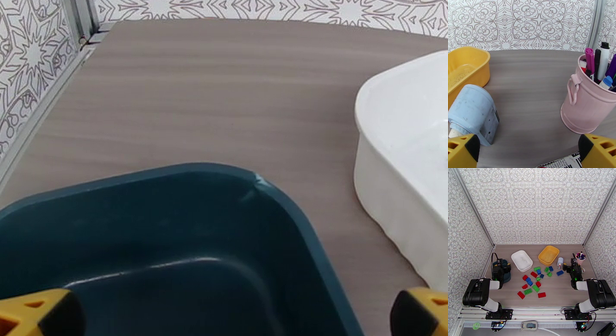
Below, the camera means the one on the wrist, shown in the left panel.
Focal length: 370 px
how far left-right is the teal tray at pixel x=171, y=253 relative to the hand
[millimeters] left 32 mm
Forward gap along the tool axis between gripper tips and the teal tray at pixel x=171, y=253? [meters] ~0.091 m
